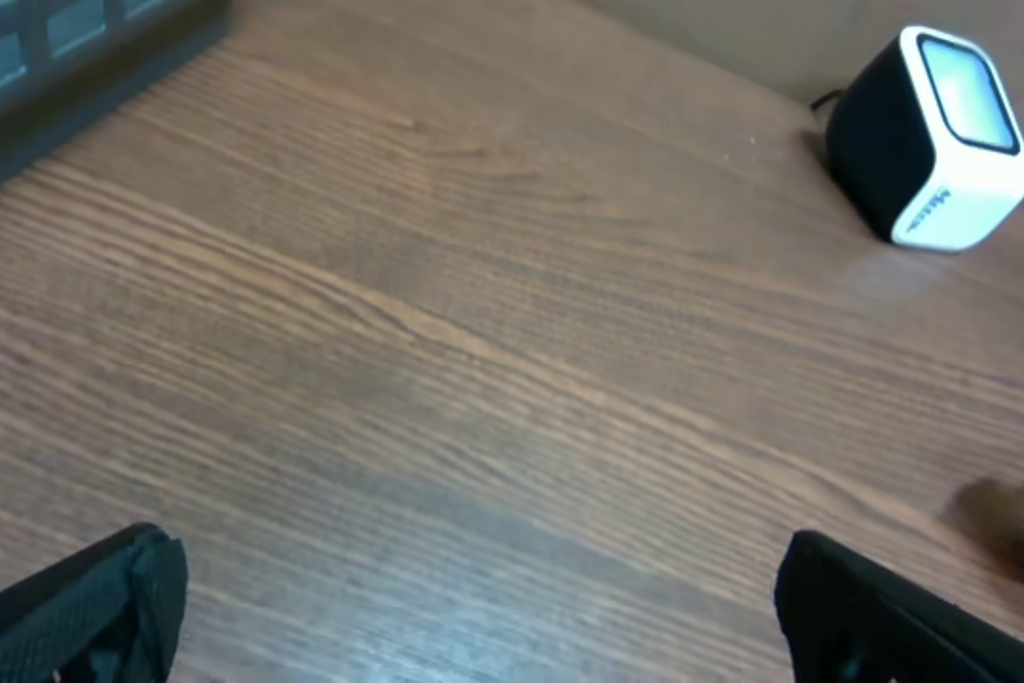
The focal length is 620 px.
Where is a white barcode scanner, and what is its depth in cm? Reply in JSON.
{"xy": [926, 141], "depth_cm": 36.8}
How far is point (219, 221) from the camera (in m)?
0.236
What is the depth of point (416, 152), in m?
0.302
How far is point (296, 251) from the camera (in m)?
0.239
